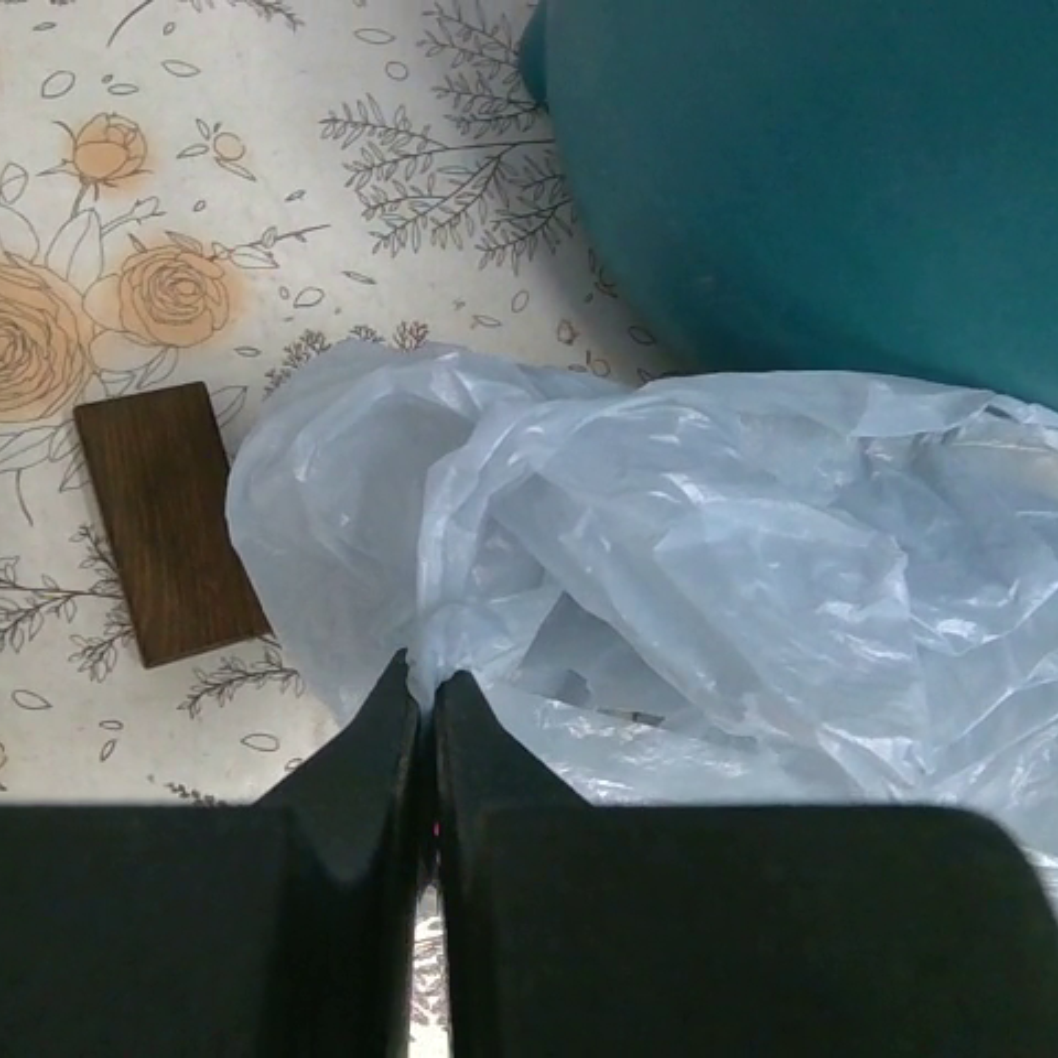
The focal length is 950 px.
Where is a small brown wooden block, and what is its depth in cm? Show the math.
Position in the image: (150, 435)
Endpoints: (138, 396), (209, 649)
Apparent size = √((209 - 138)² + (649 - 396)²) = 263 px
Actual size ≈ 5.9 cm
Depth = focal length · actual size / apparent size = 950 · 5.9 / 263 = 21.3 cm
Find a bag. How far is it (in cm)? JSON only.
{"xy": [827, 589], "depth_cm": 16.9}
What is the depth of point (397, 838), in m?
0.076
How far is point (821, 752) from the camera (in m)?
0.163
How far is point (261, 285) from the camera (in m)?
0.240
